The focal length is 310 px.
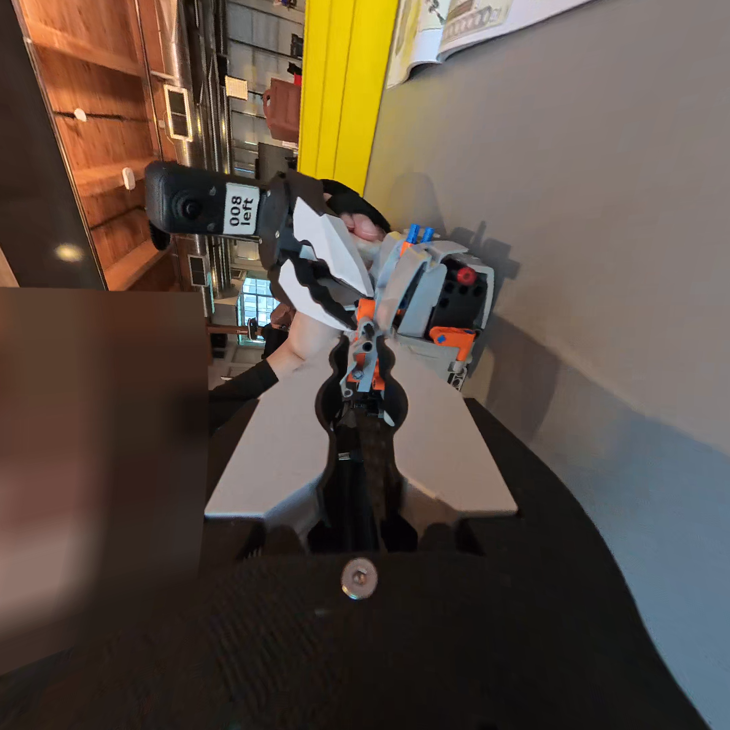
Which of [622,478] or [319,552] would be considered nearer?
[622,478]

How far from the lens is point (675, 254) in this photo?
0.284 ft

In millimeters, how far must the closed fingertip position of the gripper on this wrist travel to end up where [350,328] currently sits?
39

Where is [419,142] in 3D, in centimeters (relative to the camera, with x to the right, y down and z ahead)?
(4.8, -19.6, 27.0)

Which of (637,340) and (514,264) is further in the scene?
(514,264)

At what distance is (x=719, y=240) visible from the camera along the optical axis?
7.8cm

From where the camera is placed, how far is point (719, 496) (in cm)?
7.5

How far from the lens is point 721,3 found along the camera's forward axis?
0.079 metres

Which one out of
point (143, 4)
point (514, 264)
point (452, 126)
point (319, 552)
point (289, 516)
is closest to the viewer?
point (289, 516)

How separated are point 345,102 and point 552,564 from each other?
516 millimetres

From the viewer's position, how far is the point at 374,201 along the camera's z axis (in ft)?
1.358

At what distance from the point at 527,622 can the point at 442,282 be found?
5.14 inches

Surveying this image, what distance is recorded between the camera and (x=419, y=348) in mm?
160

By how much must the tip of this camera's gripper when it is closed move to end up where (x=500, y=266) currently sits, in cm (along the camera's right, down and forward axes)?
(7.2, -3.8, 0.5)

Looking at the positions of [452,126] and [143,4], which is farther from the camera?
[143,4]

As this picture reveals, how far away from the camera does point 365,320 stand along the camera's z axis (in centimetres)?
17.4

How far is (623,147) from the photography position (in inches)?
4.00

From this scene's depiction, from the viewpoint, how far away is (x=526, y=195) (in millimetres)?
144

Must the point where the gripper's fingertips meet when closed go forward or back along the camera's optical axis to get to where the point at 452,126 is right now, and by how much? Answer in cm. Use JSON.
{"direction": "forward", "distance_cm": 6.1}

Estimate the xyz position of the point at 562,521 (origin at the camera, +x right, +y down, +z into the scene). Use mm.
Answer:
(40, 32, 62)

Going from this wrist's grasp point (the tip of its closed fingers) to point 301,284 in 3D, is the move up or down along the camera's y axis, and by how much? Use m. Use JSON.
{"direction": "up", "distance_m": 0.045}

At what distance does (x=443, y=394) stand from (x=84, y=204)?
569.1 centimetres

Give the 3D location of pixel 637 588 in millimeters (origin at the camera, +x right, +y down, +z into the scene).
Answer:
(81, 67, 91)

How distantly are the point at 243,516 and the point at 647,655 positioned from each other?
0.070 metres

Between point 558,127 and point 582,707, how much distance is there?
0.577ft

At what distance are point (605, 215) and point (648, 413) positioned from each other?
68 mm

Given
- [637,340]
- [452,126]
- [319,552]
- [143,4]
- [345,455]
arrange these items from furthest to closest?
[143,4], [345,455], [319,552], [452,126], [637,340]
